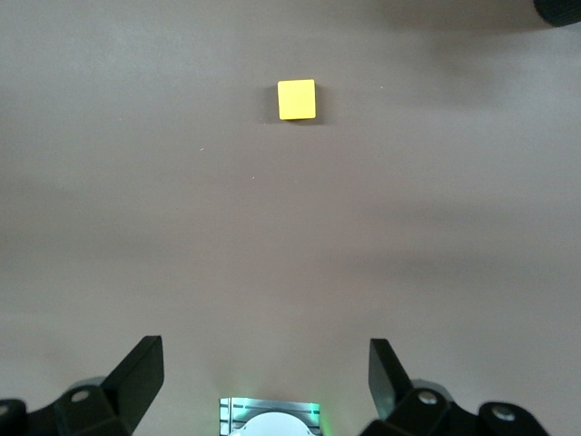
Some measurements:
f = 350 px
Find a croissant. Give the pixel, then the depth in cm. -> Can't see any croissant.
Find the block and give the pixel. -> <297, 99>
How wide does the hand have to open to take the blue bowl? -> Blue bowl not visible.
